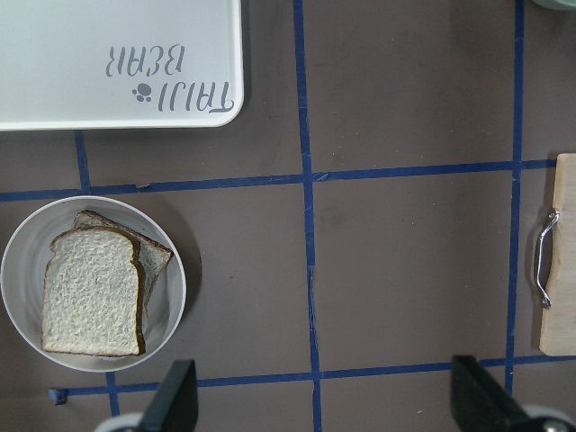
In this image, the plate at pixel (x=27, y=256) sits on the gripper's left.
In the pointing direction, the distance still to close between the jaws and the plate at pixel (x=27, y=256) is 297 mm.
